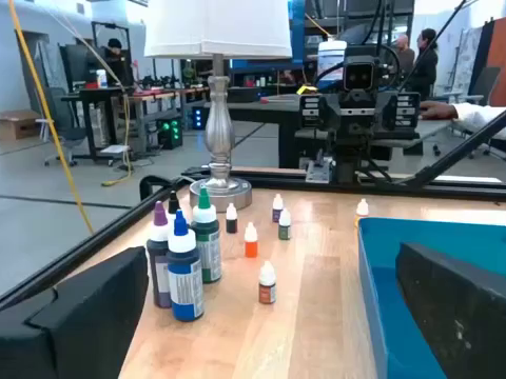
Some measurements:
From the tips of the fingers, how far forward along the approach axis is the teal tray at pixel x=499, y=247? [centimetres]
roughly 25.0 centimetres
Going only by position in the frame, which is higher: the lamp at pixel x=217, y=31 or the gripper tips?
the lamp at pixel x=217, y=31
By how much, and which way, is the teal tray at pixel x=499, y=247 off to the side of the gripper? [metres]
0.291 metres right
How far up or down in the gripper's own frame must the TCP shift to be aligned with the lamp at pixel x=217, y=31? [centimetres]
10.6 centimetres up
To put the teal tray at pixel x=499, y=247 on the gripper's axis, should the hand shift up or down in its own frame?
down
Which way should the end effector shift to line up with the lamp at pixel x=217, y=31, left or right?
left
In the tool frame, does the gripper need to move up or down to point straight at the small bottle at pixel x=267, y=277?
down
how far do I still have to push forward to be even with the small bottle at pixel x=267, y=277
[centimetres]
roughly 23.1 centimetres
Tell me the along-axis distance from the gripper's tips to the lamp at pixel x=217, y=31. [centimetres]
roughly 42.5 centimetres
